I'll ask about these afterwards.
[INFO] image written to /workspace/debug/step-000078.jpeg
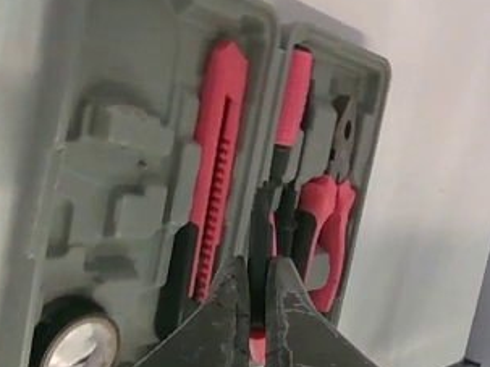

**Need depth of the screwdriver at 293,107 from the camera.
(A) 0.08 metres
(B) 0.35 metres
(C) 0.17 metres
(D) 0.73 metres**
B

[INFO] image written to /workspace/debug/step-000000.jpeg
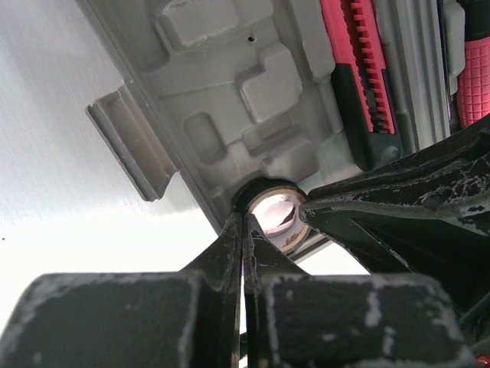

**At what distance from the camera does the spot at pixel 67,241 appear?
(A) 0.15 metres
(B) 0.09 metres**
A

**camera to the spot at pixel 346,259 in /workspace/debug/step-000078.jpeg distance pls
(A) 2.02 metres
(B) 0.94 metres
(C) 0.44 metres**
C

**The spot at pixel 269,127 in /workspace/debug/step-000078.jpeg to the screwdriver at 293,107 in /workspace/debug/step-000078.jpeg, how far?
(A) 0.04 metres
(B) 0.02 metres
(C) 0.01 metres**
B

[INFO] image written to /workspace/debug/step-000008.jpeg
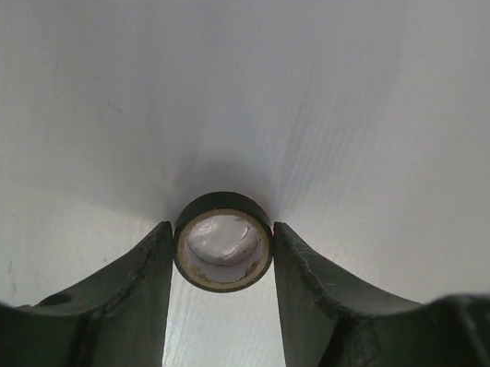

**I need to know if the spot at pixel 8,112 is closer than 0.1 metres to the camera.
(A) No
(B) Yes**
A

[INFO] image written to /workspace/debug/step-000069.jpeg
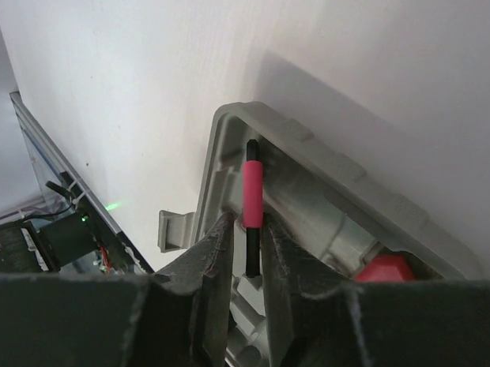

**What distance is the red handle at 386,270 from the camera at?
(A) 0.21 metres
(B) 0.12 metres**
B

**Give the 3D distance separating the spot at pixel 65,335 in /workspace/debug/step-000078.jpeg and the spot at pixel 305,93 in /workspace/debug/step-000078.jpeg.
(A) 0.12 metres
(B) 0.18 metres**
B

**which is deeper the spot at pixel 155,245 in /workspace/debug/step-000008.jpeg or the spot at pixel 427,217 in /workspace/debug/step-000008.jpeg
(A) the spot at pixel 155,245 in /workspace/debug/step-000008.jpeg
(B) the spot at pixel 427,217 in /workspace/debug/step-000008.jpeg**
B

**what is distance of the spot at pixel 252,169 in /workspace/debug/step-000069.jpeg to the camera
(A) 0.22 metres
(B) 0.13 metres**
B

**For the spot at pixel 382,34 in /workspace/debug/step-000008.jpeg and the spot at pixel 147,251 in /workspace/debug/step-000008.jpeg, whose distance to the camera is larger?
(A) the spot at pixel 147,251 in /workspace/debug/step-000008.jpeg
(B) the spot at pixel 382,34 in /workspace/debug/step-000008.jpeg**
B

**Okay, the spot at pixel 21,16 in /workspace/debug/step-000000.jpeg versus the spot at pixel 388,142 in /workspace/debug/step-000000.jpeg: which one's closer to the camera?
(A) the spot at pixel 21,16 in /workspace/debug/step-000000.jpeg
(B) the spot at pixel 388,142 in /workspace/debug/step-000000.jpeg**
A

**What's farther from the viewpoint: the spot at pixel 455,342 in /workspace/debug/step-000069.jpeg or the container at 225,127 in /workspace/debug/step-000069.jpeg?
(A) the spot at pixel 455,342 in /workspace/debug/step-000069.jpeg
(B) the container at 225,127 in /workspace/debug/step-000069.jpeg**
B

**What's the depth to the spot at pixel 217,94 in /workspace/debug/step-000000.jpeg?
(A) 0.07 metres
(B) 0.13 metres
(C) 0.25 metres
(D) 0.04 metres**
B

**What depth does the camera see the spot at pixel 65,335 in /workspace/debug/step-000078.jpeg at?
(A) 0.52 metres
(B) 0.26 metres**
B

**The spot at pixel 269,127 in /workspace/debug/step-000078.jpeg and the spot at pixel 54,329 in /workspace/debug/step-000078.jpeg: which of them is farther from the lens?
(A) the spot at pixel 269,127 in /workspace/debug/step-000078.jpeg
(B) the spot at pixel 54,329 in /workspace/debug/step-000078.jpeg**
A

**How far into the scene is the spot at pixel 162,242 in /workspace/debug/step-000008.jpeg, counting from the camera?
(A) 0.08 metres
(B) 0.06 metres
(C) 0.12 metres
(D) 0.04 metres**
C

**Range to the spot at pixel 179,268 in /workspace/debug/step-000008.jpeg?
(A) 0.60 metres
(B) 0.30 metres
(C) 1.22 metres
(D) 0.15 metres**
D

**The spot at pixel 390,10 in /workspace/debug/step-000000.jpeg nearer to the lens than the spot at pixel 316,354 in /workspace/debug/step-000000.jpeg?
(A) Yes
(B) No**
B

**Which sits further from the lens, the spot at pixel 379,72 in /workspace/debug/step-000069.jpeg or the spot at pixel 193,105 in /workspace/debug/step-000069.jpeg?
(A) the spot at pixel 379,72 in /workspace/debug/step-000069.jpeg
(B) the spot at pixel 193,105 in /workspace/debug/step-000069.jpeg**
B

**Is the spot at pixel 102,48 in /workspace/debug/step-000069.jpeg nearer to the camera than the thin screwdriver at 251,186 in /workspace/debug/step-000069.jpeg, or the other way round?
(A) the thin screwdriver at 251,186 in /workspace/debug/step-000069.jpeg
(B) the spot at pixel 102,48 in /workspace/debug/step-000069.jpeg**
A

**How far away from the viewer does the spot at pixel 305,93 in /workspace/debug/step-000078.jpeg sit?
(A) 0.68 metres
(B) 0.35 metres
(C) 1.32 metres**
B

